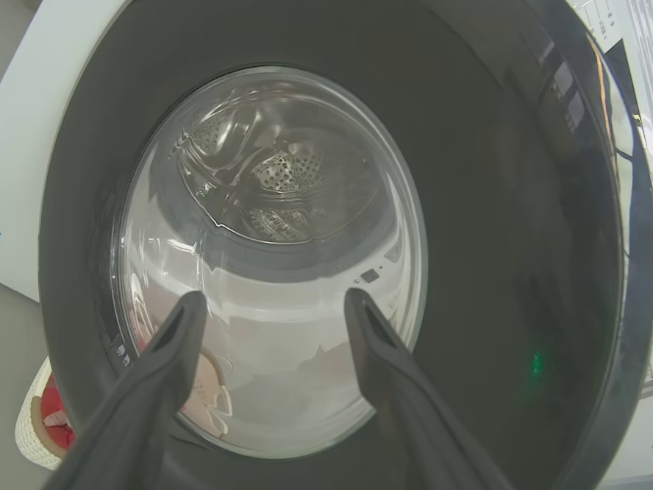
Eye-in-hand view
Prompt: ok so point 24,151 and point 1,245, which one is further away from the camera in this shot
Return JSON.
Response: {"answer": "point 1,245"}

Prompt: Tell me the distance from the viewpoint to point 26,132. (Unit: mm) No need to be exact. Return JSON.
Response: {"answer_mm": 335}

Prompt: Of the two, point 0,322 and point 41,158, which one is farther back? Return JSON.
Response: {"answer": "point 0,322"}

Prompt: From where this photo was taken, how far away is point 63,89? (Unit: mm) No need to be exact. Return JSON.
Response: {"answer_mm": 321}

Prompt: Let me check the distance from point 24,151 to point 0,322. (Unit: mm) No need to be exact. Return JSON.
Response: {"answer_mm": 329}

